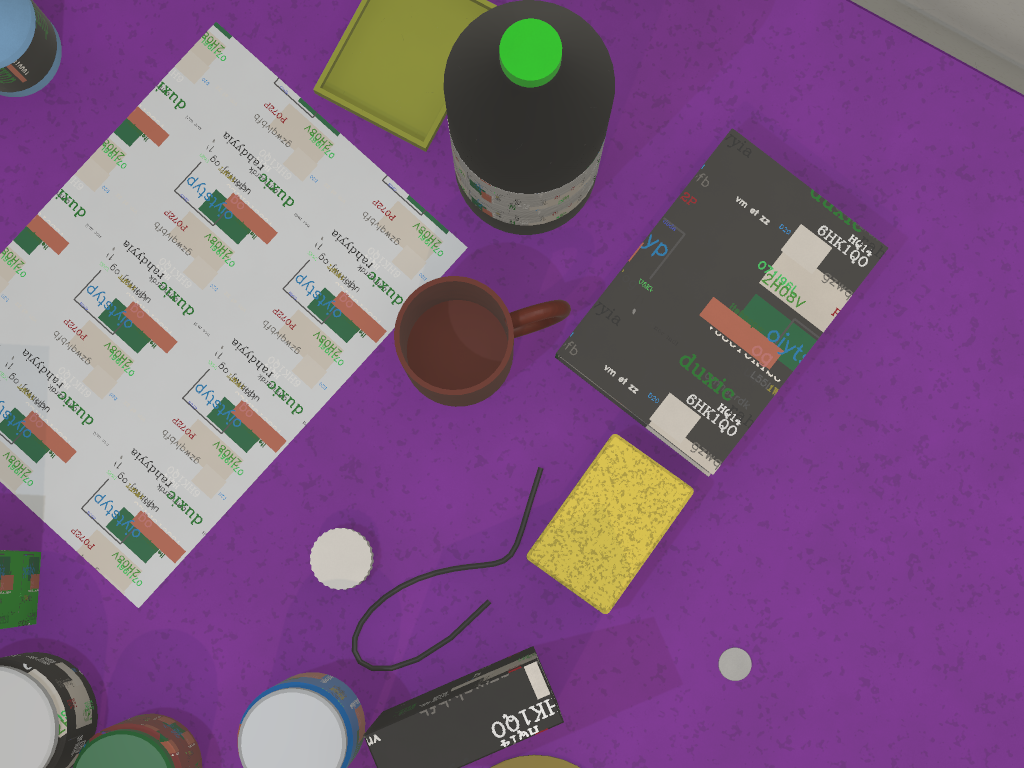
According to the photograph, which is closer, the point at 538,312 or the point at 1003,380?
the point at 538,312

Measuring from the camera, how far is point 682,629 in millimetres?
1352

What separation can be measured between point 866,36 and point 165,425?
1.619ft

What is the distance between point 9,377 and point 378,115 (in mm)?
277

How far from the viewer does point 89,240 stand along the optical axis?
1.37 meters

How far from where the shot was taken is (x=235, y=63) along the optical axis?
4.521 ft

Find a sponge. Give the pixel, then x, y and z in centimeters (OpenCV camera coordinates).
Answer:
[610,524], at (5.8, 8.3, 132.0)

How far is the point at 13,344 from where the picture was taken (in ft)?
4.48

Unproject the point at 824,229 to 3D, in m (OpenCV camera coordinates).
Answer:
(0.188, -0.093, 1.339)

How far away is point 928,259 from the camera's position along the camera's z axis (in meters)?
1.37

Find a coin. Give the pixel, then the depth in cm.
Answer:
[735,664], 134.8 cm

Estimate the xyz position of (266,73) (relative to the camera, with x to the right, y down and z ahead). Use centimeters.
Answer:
(-15.2, -19.2, 137.8)

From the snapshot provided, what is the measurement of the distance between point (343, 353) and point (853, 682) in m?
0.37

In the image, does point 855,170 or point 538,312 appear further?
point 855,170

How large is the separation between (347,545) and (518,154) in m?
0.31

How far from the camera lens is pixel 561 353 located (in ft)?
4.37

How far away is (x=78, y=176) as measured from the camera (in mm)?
1372

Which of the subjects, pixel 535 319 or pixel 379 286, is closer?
pixel 535 319

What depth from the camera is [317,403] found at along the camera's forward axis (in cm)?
136.2
